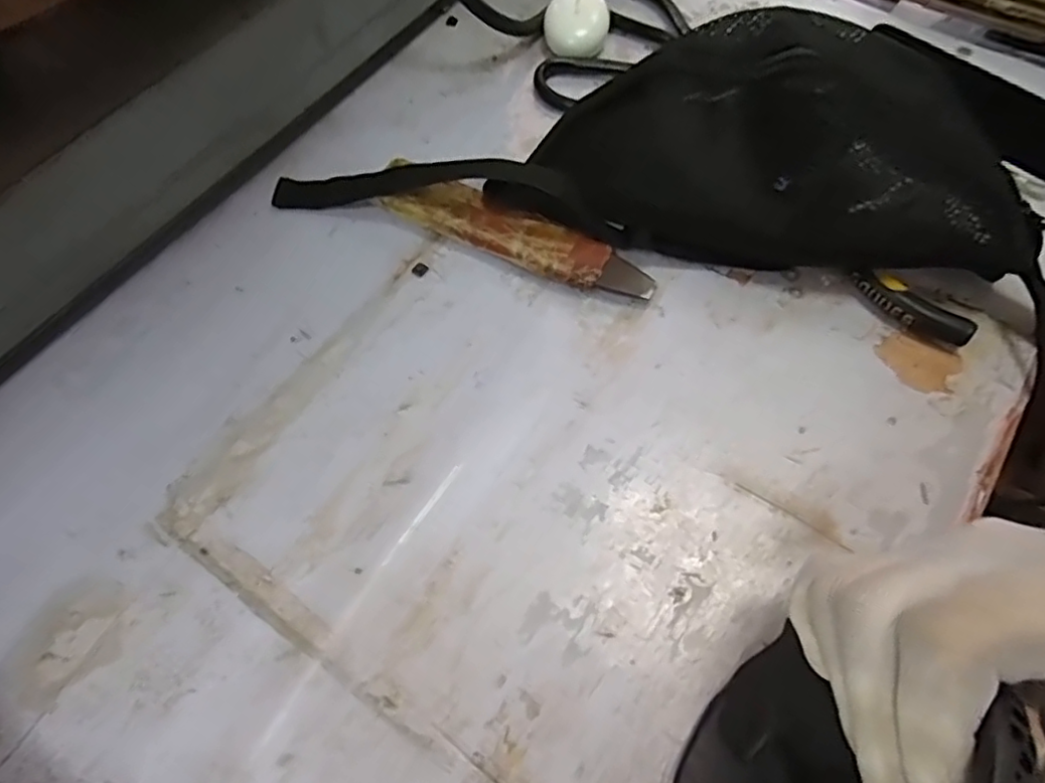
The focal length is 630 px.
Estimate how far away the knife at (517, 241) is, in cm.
38.4
